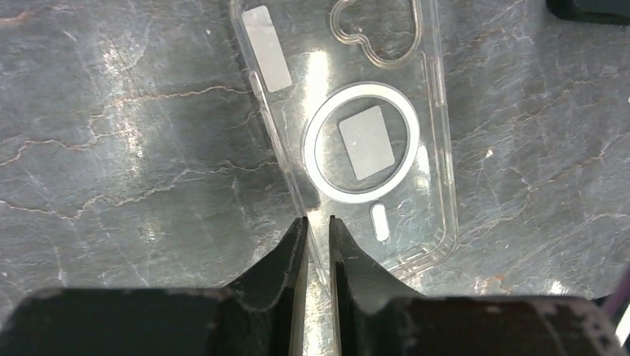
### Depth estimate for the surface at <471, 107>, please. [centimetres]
16.8 centimetres.

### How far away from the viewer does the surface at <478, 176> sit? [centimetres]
18.4 centimetres.

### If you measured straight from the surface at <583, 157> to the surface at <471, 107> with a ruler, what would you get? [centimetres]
9.1 centimetres.

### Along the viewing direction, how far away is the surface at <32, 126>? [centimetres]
12.2 centimetres.

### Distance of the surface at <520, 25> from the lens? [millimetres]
160 millimetres.

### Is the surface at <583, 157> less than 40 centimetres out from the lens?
Yes.

